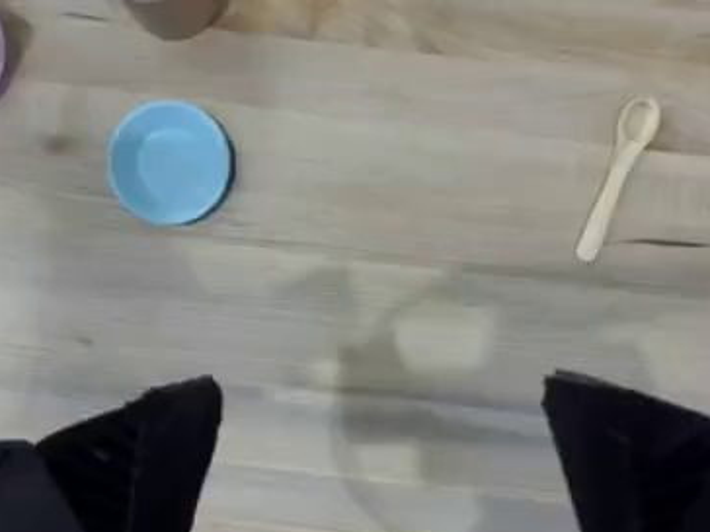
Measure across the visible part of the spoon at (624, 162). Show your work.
Real span ≈ 11.0 cm
Opposite edges: (592, 260), (646, 97)
Span in the image = √((646 - 592)² + (260 - 97)²) = 172 px
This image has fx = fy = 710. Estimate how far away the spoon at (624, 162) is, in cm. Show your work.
Distance from the camera = focal length · real span / span in the image = 710 · 11.0 / 172 = 45.4 cm
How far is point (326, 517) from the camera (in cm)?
47.7
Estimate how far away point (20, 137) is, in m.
0.468
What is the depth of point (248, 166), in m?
0.466
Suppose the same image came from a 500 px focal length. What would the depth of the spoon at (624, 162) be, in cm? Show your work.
Distance from the camera = focal length · real span / span in the image = 500 · 11.0 / 172 = 32.0 cm
